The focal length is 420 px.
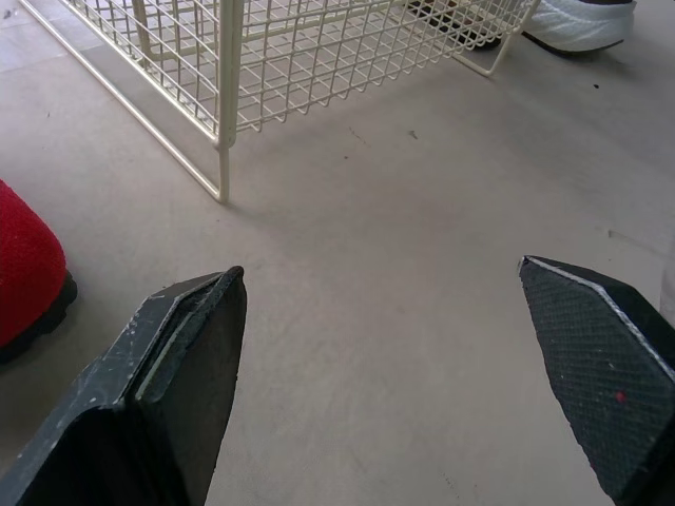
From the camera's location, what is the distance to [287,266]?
0.164 meters

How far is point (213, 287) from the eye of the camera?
0.082 meters

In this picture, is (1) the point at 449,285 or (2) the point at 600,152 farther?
(2) the point at 600,152

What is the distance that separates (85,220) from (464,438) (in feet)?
0.514

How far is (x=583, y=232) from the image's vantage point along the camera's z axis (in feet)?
0.702

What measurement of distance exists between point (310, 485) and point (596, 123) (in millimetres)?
305

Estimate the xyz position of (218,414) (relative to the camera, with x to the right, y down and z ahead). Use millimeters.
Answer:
(-23, 30, 75)

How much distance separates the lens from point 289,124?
217 millimetres

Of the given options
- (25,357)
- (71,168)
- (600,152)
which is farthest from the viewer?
(600,152)

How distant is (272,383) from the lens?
133 millimetres

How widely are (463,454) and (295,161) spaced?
0.142 metres

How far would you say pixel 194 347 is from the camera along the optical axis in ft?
0.217

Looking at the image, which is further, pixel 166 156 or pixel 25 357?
pixel 166 156

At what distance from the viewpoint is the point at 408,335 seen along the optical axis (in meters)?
0.155

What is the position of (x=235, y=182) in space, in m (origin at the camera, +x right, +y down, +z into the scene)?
(-0.048, -0.030, 0.185)

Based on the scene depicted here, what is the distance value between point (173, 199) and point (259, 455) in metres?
0.107

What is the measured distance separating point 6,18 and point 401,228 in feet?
0.824

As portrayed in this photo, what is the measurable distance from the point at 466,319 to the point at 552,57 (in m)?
0.297

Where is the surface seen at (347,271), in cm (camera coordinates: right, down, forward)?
(0.2, 0.8, 16.8)

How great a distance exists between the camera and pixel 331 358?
14.3 cm

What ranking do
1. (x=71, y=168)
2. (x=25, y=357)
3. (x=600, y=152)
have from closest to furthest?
(x=25, y=357), (x=71, y=168), (x=600, y=152)

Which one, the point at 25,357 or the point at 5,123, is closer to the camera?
the point at 25,357

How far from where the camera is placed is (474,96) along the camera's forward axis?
28.1 cm
